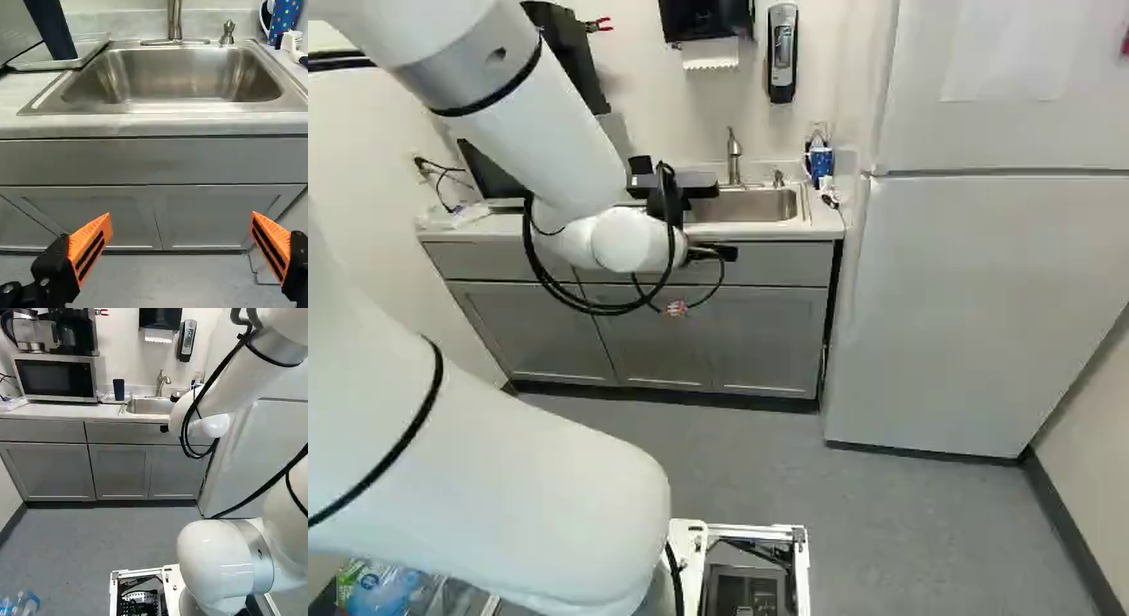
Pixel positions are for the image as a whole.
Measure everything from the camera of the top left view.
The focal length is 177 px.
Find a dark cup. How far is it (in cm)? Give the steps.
Pixel: (50, 26)
Endpoints: (38, 29), (65, 21)
Span in pixels = √((65 - 38)² + (29 - 21)²) = 28 px
Actual span ≈ 6.8 cm
Distance from the camera = focal length × actual span / span in pixels = 177 × 6.8 / 28 = 43.0 cm
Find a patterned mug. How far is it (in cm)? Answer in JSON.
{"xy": [285, 17], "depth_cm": 51.7}
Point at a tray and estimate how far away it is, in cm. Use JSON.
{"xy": [46, 65], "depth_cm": 45.2}
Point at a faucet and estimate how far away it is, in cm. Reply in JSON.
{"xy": [174, 18], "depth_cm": 54.6}
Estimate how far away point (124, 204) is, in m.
0.52
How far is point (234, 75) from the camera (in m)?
0.62
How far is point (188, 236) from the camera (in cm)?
69.0
